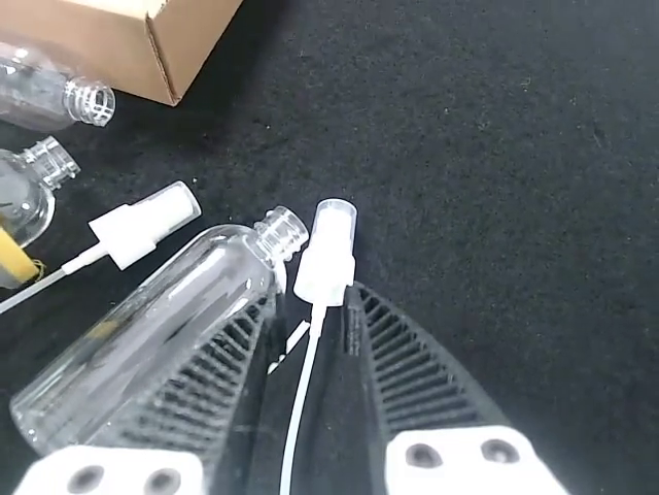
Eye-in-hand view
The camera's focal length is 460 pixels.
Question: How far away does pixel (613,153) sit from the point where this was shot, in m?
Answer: 0.221 meters

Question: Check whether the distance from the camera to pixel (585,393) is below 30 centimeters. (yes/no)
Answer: yes

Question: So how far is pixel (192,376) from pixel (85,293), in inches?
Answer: 4.2 inches

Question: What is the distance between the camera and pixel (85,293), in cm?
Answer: 18.3 centimeters

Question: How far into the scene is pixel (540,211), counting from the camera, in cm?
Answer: 20.6 centimeters

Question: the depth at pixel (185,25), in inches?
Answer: 7.7 inches

